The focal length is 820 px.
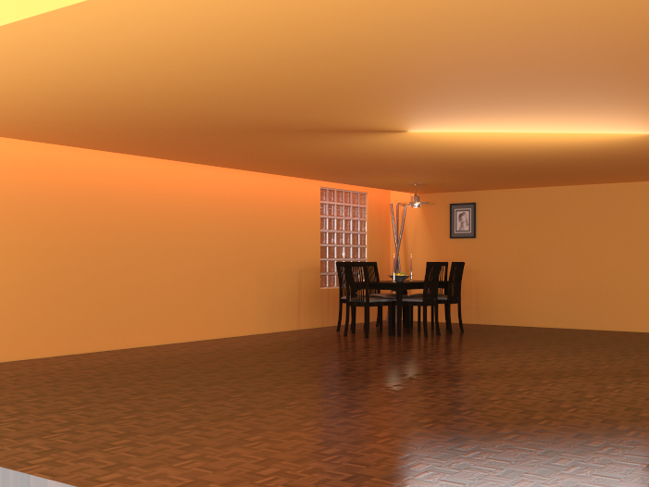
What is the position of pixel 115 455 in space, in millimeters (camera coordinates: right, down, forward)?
(-860, 874, 3324)

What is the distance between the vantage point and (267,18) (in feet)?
10.2

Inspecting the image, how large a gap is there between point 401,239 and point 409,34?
8.01m

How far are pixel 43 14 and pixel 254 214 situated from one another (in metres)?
5.99

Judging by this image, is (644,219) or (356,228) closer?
(644,219)

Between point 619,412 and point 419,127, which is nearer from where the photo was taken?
point 619,412

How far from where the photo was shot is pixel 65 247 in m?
6.92

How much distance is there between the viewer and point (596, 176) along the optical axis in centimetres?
891

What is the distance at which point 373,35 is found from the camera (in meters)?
3.35

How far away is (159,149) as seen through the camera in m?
6.67

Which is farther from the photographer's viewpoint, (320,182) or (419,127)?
(320,182)

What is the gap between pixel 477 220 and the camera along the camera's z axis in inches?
419

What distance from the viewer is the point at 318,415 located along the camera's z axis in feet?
14.0

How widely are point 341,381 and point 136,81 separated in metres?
2.42

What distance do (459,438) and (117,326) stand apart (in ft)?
14.5

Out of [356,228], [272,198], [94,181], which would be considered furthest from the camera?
[356,228]

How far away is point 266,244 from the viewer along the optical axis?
30.0ft

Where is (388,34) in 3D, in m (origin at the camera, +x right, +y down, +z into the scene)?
(0.26, -0.84, 3.34)

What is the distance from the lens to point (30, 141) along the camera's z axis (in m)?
6.65

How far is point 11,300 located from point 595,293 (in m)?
6.58

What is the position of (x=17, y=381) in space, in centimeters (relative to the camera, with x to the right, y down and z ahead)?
(-204, 92, 536)

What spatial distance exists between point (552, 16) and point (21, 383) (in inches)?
156

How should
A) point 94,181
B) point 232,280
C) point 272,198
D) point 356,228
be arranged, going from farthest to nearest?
point 356,228, point 272,198, point 232,280, point 94,181
